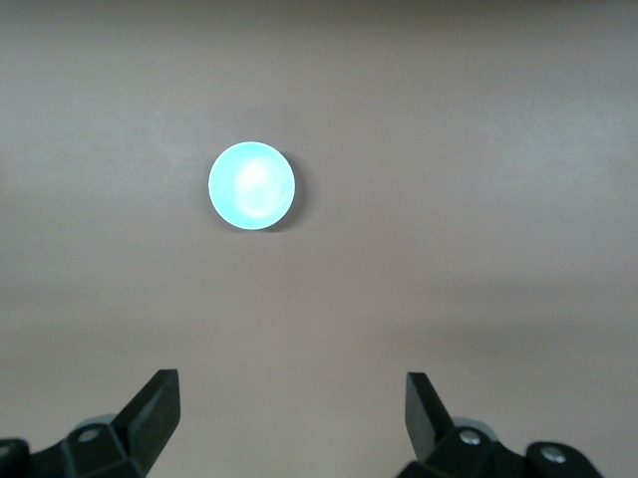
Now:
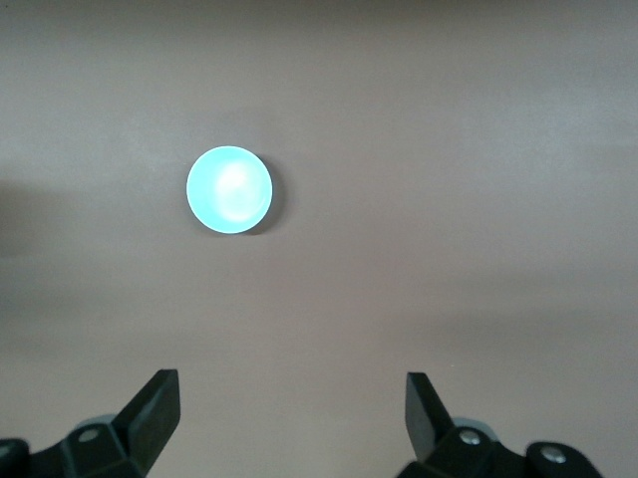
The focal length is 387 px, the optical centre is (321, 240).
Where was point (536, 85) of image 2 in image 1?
[563, 95]
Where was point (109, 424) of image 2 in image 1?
on the gripper
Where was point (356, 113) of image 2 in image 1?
[381, 114]
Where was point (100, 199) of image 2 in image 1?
[119, 189]
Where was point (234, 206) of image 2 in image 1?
[255, 202]
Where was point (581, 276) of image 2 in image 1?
[598, 288]
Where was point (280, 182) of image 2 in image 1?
[302, 180]
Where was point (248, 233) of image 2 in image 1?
[268, 230]
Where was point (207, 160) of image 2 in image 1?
[231, 155]
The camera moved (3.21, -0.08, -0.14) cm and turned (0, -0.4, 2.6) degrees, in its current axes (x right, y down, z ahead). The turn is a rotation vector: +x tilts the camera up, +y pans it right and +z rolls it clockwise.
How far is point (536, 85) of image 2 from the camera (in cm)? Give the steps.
Match in image 1: (563, 95)
Lens distortion: small
Corrected for the turn = (563, 95) rotated by (0, 0.4, -2.6) degrees = (560, 83)
Parallax in x = 560 - 536 = 24 px
Pixels from centre = 560 - 321 = 239 px
Depth = (focal length * move right - pixels from centre * move ahead) / parallax = (387 * 3.21 - 239 * (-0.14)) / 24 = (1242.27 - (-33.46)) / 24 = 1275.73 / 24 = 53.2 cm
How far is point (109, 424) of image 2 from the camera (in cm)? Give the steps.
Match in image 1: it moves with the camera, so can't triangulate
Estimated depth ≈ 11.4 cm
